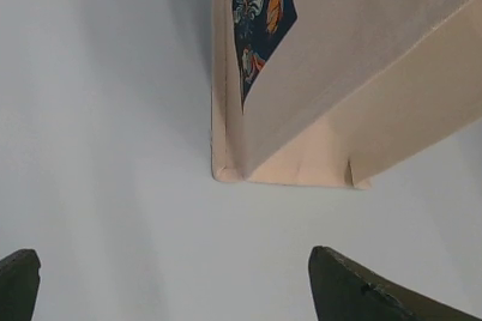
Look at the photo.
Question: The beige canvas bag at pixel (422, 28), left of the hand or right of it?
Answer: Right

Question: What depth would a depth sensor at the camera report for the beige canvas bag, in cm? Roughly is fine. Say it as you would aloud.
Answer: Twenty centimetres

